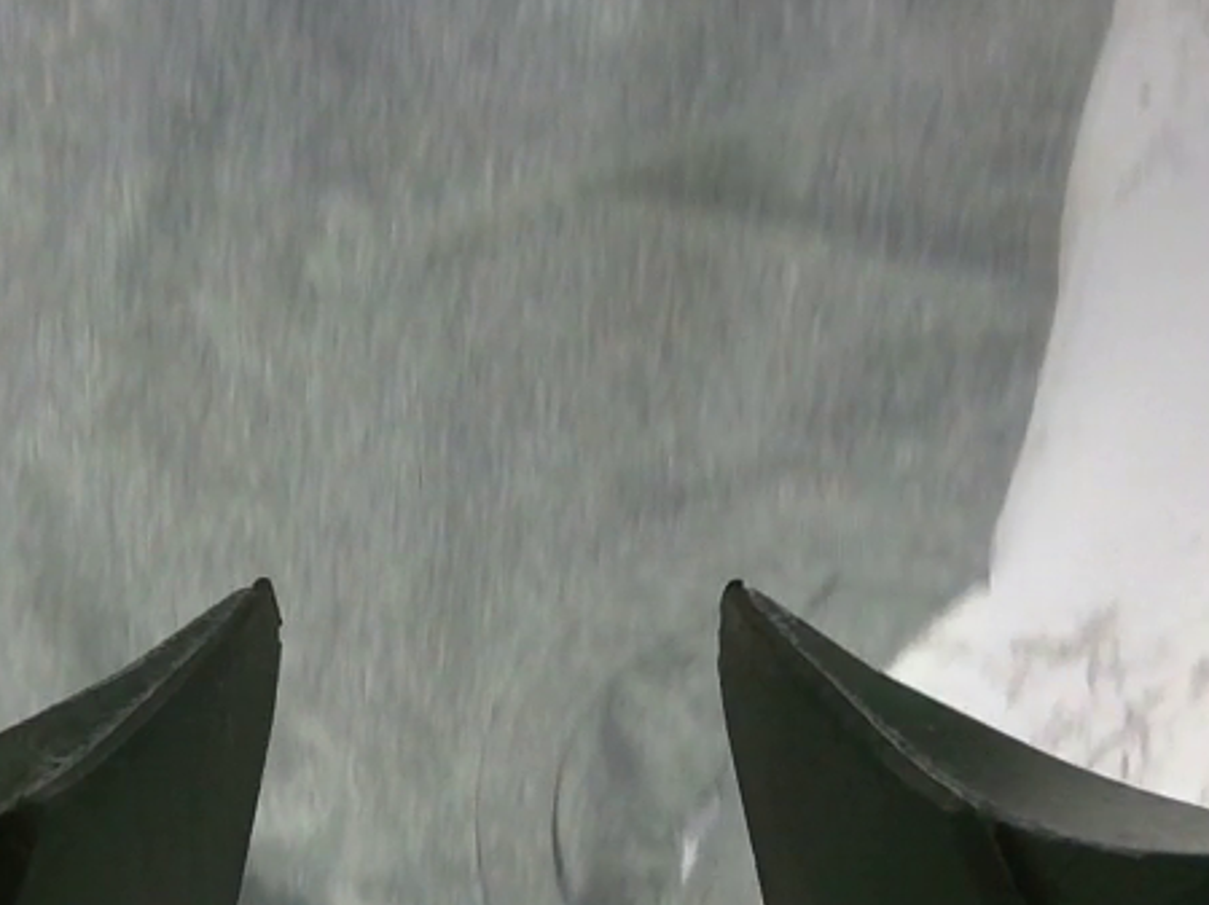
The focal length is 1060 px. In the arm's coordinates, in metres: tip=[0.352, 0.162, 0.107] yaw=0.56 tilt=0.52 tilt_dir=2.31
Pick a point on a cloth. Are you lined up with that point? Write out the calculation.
Cloth: pixel (498, 237)
Spot straight below the gripper: (539, 419)
Gap right in the image ≈ -0.009 m
Gap up in the image ≈ 0.041 m
Image right, in the arm's axes = (cos(yaw), sin(yaw)) = (cos(0.56), sin(0.56)) = (0.847, 0.531)
Image up, in the arm's axes = (-sin(yaw), cos(yaw)) = (-0.531, 0.847)
Move = gap right × image right + gap up × image up = -0.009 × (0.847, 0.531) + 0.041 × (-0.531, 0.847) = (-0.029, 0.030) m
New position = tip + move = (0.352, 0.162) + (-0.029, 0.030) = (0.323, 0.192) m
Length of the move = √((-0.029)² + 0.030²) = 0.042 m
Lined up (within 0.02 m)? 0.042 ≥ 0.02, so no
